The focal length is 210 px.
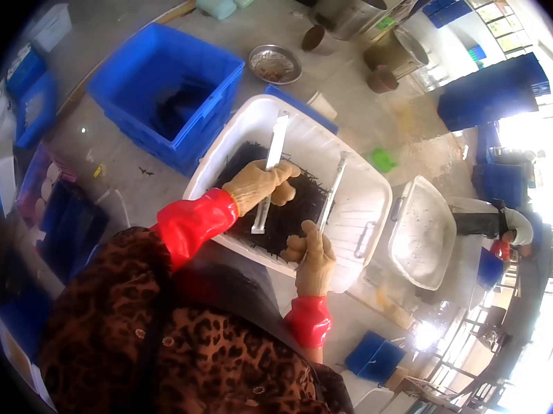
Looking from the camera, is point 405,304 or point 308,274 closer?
point 308,274

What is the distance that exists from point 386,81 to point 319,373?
2049 millimetres

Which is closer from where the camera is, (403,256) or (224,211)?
(224,211)

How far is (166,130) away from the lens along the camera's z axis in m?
0.795

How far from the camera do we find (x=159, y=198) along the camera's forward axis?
111.3 centimetres

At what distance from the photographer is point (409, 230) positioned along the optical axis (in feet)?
3.708

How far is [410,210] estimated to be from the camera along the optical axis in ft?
3.724

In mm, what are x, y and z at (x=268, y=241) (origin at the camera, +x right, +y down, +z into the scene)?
(-36, 158, 959)

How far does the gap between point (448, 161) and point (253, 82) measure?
94.70 inches

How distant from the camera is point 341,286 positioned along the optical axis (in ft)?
2.364

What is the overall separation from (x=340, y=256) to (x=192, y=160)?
768 mm

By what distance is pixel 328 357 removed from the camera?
56.55 inches

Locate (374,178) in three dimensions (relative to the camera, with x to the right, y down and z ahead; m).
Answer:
(0.401, -0.122, 0.801)

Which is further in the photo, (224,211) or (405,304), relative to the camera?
(405,304)

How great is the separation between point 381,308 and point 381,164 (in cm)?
115.5

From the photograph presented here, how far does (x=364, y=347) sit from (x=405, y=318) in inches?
21.75

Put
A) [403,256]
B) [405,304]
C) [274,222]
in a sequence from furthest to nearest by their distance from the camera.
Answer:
[405,304], [403,256], [274,222]

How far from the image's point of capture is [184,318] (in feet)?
0.588

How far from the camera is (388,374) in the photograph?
1.211 metres

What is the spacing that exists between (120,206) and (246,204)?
3.567ft

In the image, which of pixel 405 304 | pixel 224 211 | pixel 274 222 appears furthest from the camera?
pixel 405 304

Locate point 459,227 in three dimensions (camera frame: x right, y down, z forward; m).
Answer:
(1.431, 0.145, 1.206)

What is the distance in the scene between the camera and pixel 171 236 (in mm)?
311
